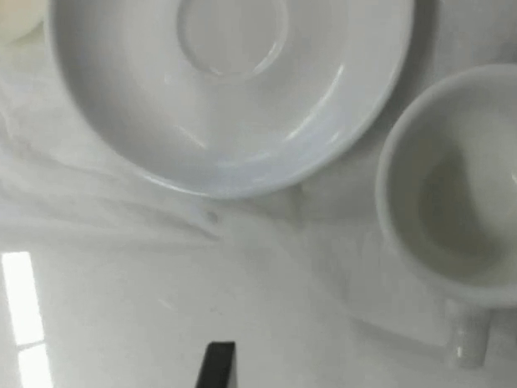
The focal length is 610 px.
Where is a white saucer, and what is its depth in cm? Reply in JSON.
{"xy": [230, 73], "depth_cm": 20.5}
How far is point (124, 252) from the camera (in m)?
0.220
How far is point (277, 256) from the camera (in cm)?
21.3
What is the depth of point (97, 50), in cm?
20.3
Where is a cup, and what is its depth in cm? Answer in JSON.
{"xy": [502, 165], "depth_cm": 19.4}
